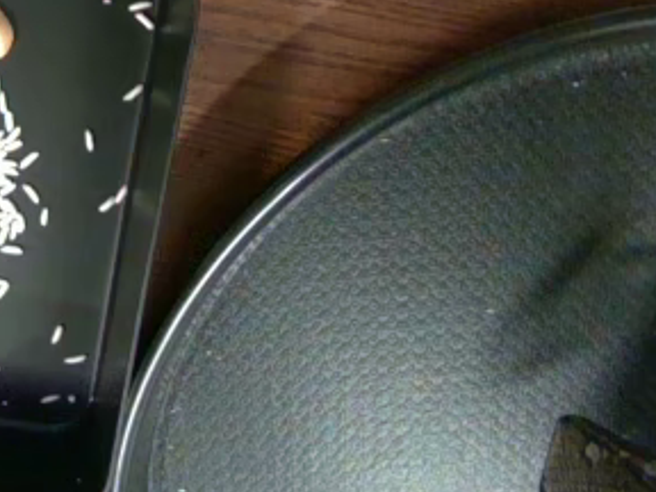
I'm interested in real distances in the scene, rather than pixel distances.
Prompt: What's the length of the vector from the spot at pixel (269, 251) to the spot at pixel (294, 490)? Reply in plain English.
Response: I get 9.8 centimeters.

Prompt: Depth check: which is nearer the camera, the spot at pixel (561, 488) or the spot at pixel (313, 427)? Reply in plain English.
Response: The spot at pixel (561, 488) is the nearer one.

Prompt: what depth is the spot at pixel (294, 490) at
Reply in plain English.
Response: I'd say 28.6 centimeters.

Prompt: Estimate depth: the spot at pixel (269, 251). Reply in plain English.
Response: About 24.7 centimeters.

